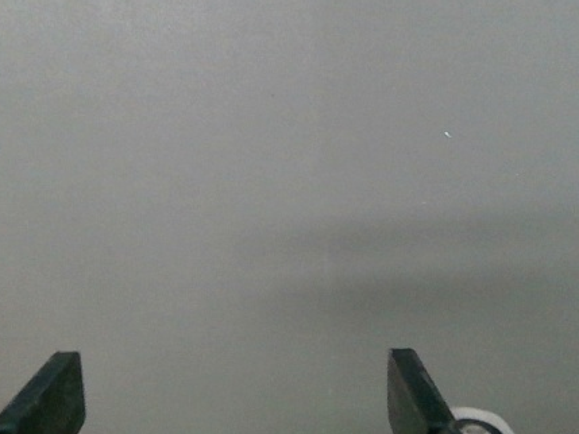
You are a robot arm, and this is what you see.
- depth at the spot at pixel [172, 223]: 56.7 centimeters
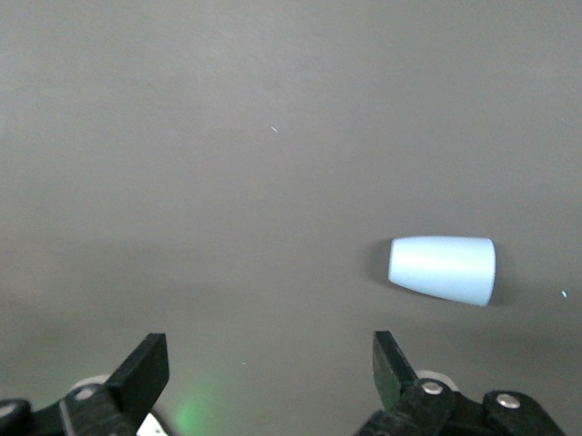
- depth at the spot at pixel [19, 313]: 61.9 centimeters
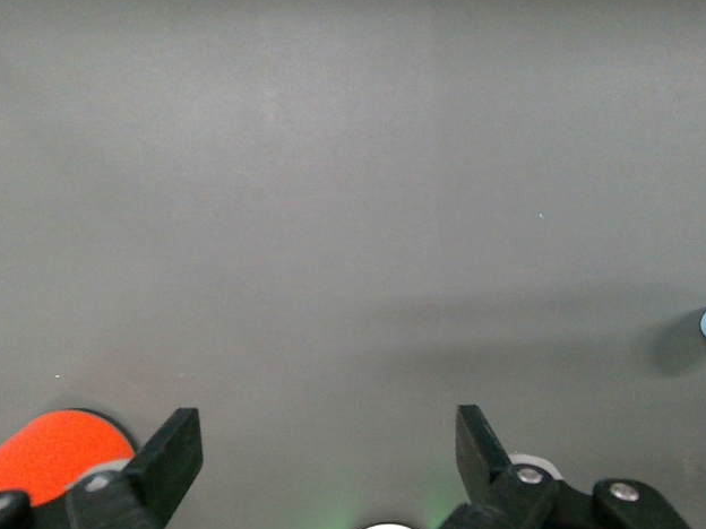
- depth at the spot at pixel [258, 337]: 61.7 centimeters
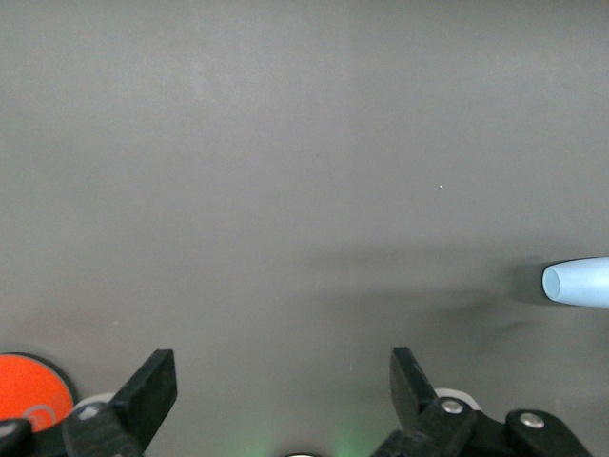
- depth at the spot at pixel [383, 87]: 51.8 centimeters
